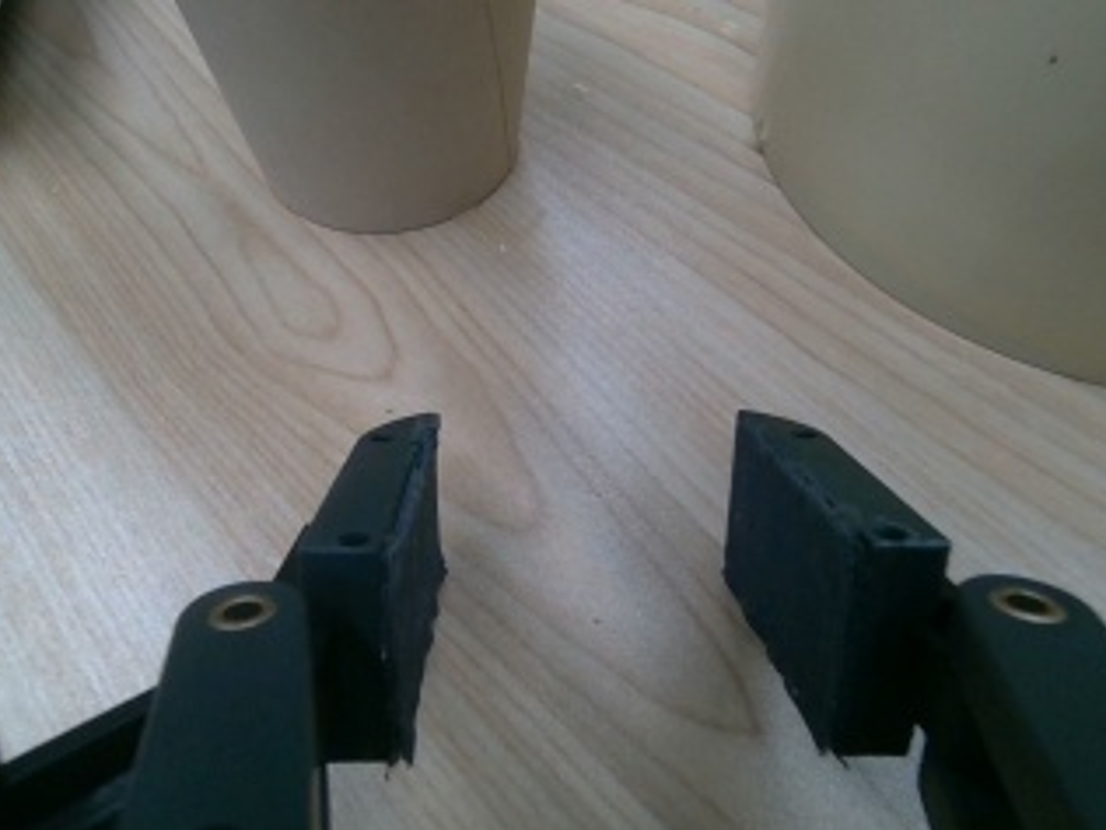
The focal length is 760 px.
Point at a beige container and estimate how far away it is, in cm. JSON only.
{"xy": [369, 85], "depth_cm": 11.6}
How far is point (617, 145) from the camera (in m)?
0.158
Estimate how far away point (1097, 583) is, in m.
0.108
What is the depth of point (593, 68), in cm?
17.2
